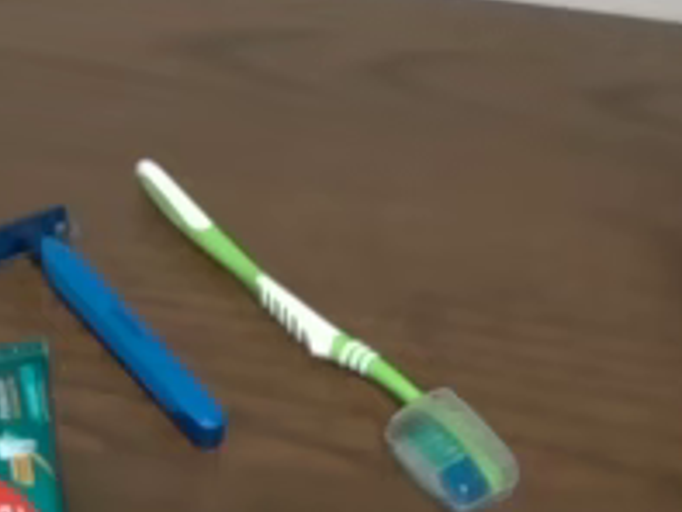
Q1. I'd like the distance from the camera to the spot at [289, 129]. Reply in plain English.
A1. The estimated depth of the spot at [289, 129] from the camera is 47.9 centimetres.

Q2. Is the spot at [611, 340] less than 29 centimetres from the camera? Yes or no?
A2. no

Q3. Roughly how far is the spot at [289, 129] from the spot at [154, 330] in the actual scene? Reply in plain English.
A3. A string stretched from the spot at [289, 129] to the spot at [154, 330] would measure 14.1 centimetres.

